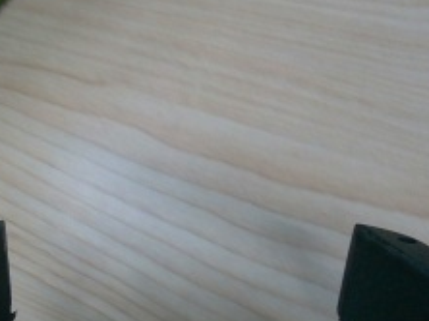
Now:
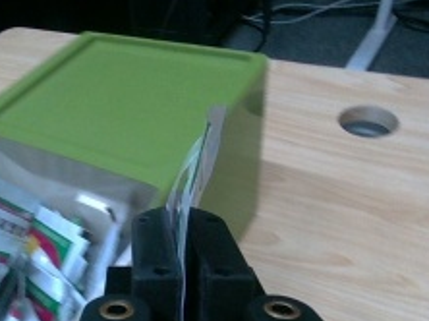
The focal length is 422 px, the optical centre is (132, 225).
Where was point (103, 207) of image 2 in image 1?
out of view
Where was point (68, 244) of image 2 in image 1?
out of view
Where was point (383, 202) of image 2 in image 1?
out of view
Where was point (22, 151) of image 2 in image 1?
out of view
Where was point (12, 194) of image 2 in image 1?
out of view
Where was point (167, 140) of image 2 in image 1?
out of view
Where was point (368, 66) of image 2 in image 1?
out of view
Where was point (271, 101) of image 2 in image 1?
out of view
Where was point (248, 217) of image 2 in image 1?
out of view
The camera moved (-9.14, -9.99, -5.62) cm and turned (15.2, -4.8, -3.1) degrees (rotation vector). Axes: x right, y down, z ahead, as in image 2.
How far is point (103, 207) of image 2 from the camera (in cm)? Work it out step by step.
Match in image 1: out of view, so can't triangulate
Estimated depth ≈ 24.5 cm
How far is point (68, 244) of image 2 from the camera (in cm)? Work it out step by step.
Match in image 1: out of view, so can't triangulate
Estimated depth ≈ 25.1 cm
